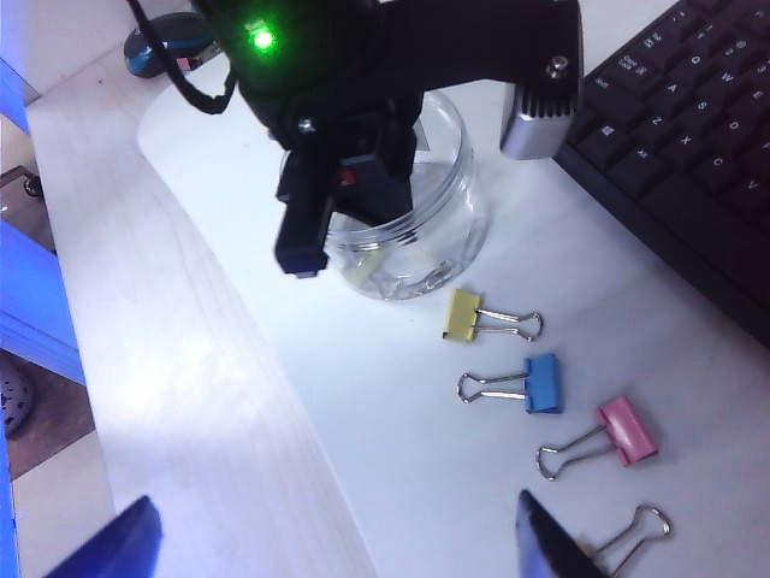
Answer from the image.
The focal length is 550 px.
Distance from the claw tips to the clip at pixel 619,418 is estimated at 0.18 metres.
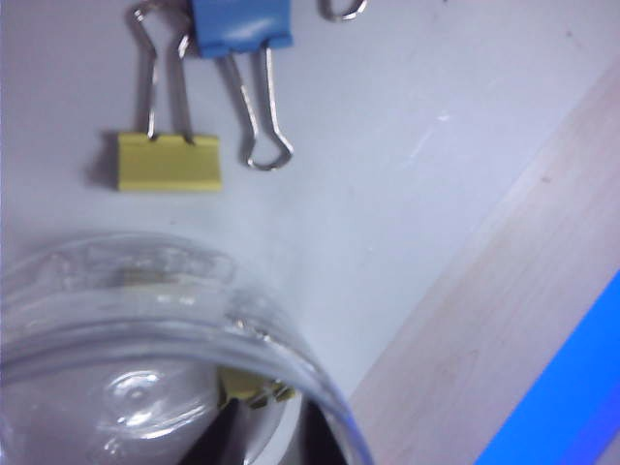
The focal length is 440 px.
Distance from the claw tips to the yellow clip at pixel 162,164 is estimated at 0.07 metres.
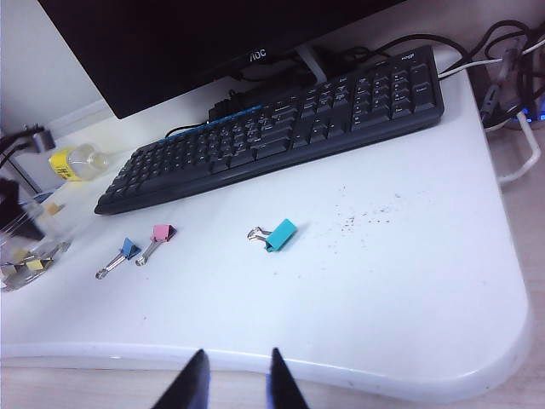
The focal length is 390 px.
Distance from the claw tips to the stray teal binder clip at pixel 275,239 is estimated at 0.20 metres.
